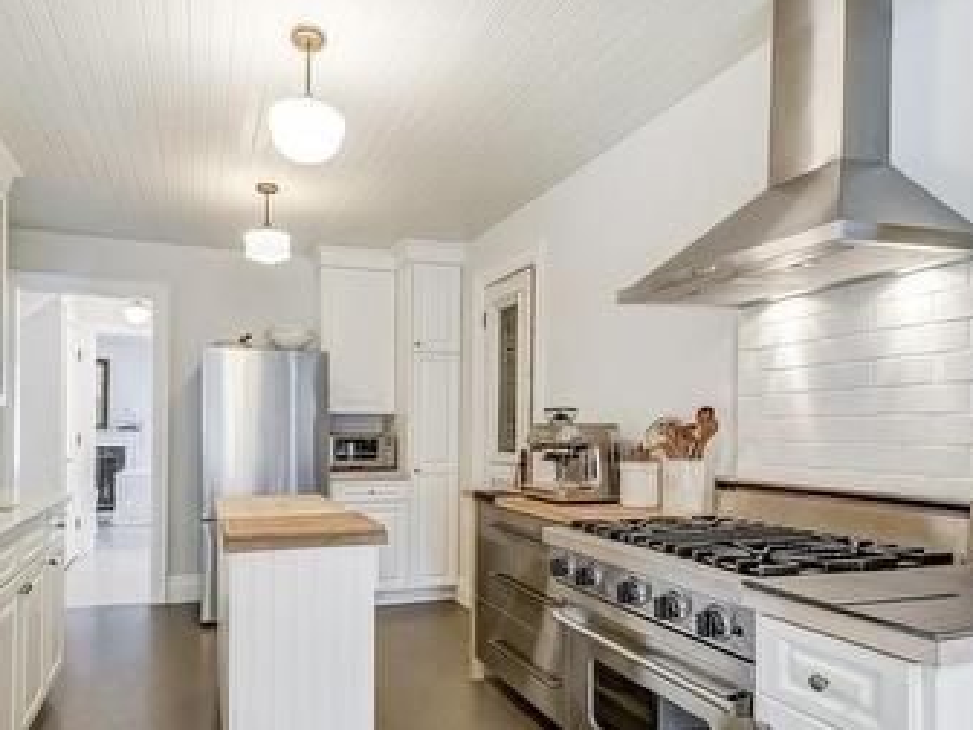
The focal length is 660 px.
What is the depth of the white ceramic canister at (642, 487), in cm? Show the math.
Edge pixels: (639, 459), (639, 509)
Real size ~ 20.5 cm
Size in pixels = 509 - 459 = 50 px
Distance = focal length * real size / size in pixels = 660 * 20.5 / 50 = 270.6 cm
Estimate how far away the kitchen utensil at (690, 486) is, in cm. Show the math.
Edge pixels: (688, 458), (688, 515)
Real size ~ 22.2 cm
Size in pixels = 515 - 458 = 57 px
Distance = focal length * real size / size in pixels = 660 * 22.2 / 57 = 257.1 cm
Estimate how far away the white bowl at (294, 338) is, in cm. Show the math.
Edge pixels: (265, 337), (317, 337)
Real size ~ 35.6 cm
Size in pixels = 317 - 265 = 52 px
Distance = focal length * real size / size in pixels = 660 * 35.6 / 52 = 451.8 cm
